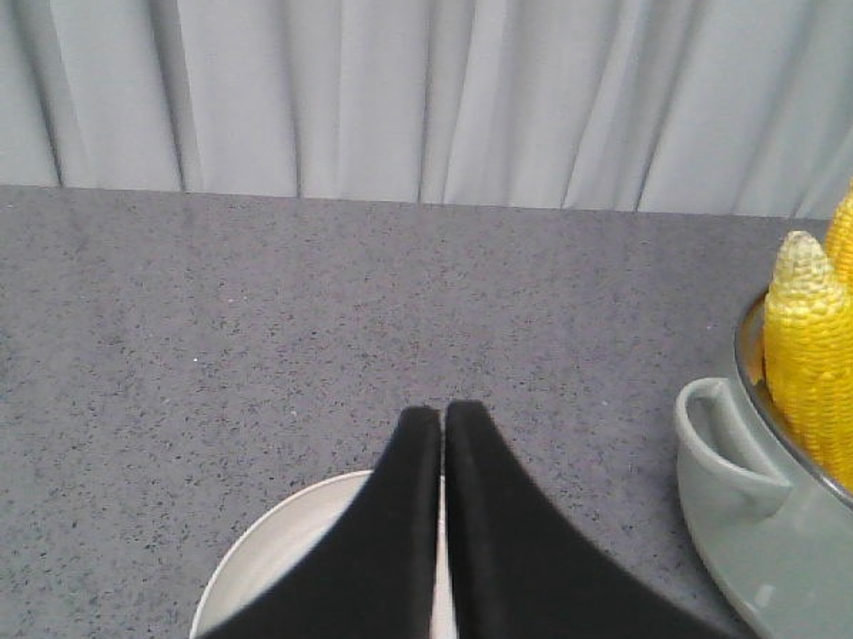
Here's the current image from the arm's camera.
Q: When the cream plate at (287, 532) is moved to the pot at (809, 564), does it go right or left in the photo?
A: Right.
Q: For the cream plate at (287, 532) to end up at the corn at (816, 361), does it shift right or left?
A: Right.
Q: Would advancing the gripper 35 centimeters along its pointing direction leave the fingertips short of the point level with the cream plate at (287, 532)? (Y/N)
A: N.
Q: Take the corn at (816, 361) as the reference point: in the frame, is the cream plate at (287, 532) up or down from it?
A: Down.
Q: Say whether the corn at (816, 361) appears up or down from the pot at (809, 564) in the image.
A: Up.
